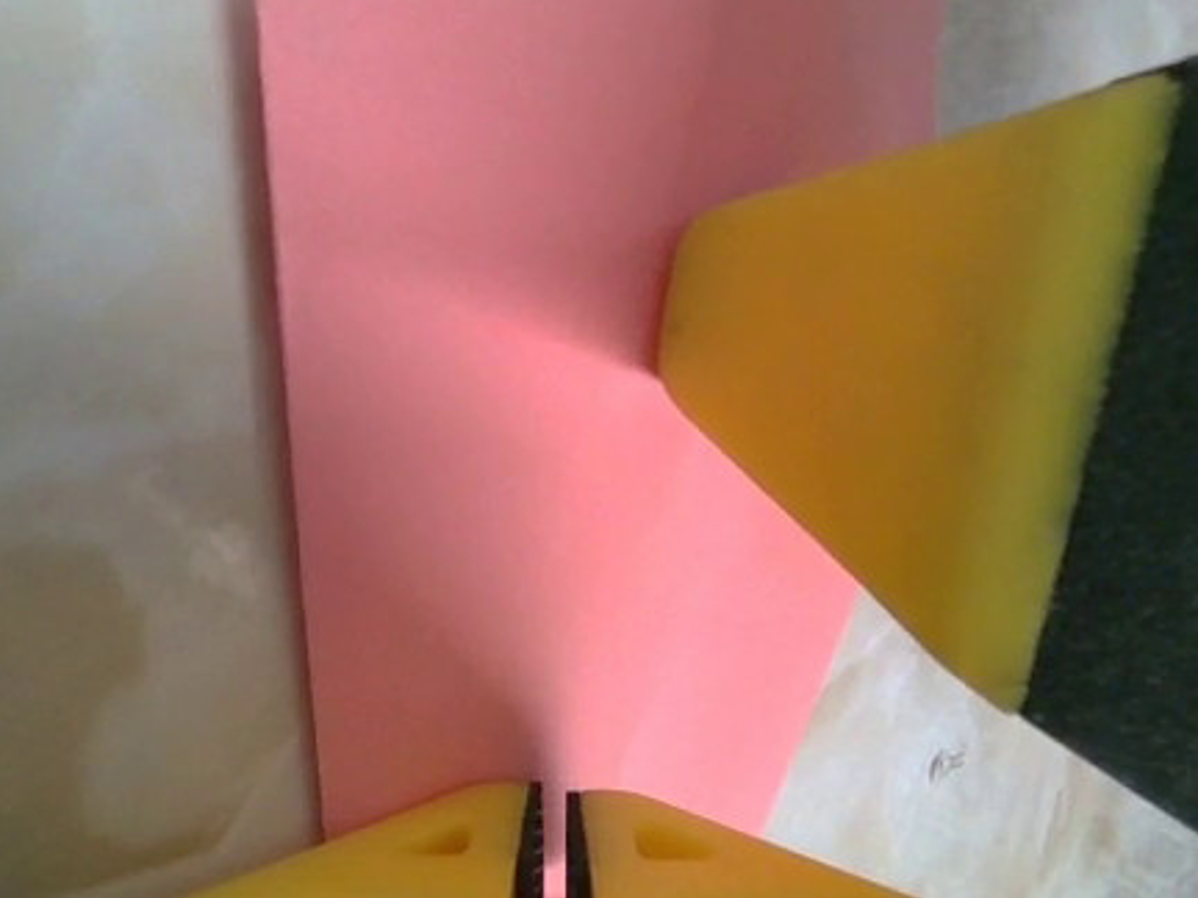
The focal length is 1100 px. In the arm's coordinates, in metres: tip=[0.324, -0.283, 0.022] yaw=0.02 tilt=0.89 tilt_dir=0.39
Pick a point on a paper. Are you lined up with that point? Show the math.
Paper: pixel (600, 4)
Spot straight below the gripper: (497, 812)
Error right in the image ≈ 0.010 m
Error up in the image ≈ 0.071 m
Image right, in the arm's axes = (cos(yaw), sin(yaw)) = (cos(0.02), sin(0.02)) = (1.000, 0.020)
Image up, in the arm's axes = (-sin(yaw), cos(yaw)) = (-0.020, 1.000)
Move = error right × image right + error up × image up = 0.010 × (1.000, 0.020) + 0.071 × (-0.020, 1.000) = (0.009, 0.071) m
Goal = tip + move = (0.324, -0.283) + (0.009, 0.071) = (0.333, -0.212) m
Length of the move = √(0.009² + 0.071²) = 0.072 m
Lined up (within 0.02 m)? 0.072 ≥ 0.02, so no
